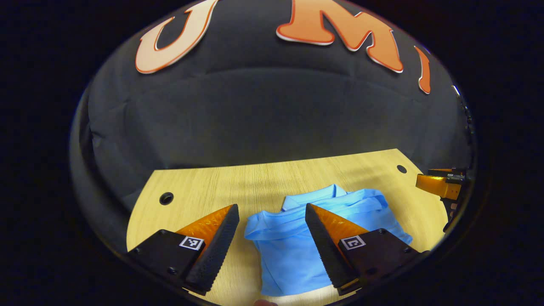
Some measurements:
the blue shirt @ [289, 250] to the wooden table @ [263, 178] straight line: 10 inches
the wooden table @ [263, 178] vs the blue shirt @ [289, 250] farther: The wooden table
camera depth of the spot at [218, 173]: 16 inches
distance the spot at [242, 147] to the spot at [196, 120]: 6 inches
